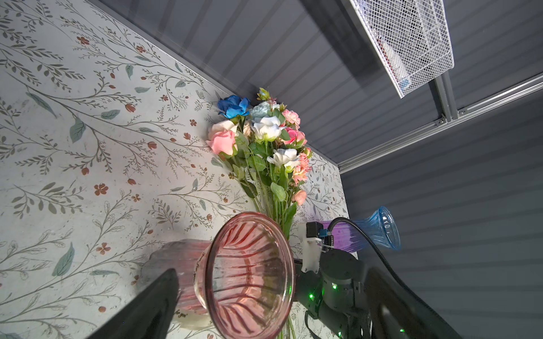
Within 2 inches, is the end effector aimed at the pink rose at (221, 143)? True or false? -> false
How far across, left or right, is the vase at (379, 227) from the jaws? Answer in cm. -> About 26 centimetres to the right.
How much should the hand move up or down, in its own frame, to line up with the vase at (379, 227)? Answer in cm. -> The gripper's vertical error to the vase at (379, 227), expressed in its own frame, is 22 centimetres down.
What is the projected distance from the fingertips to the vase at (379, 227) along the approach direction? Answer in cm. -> Looks like 28 centimetres.
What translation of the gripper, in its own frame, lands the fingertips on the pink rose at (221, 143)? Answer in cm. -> Shift 10 centimetres to the left, 5 centimetres down and 33 centimetres forward.
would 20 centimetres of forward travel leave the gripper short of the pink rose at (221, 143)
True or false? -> true
